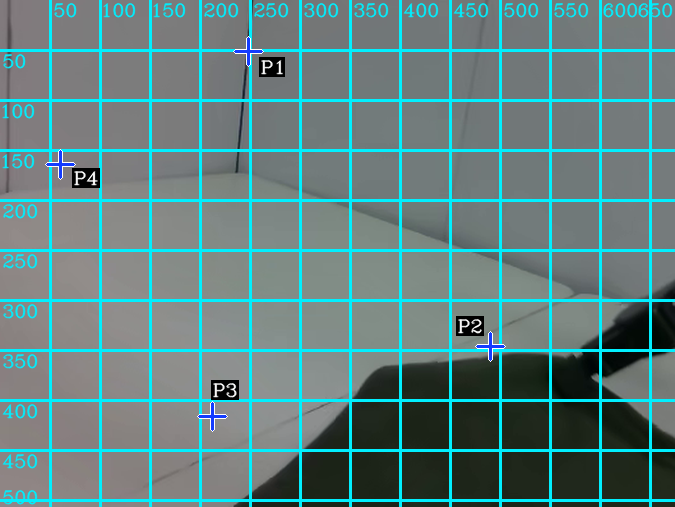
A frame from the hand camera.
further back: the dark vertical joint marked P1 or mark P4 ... the dark vertical joint marked P1
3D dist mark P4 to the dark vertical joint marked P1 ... 321 mm
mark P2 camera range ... 686 mm
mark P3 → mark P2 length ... 278 mm
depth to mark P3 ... 514 mm
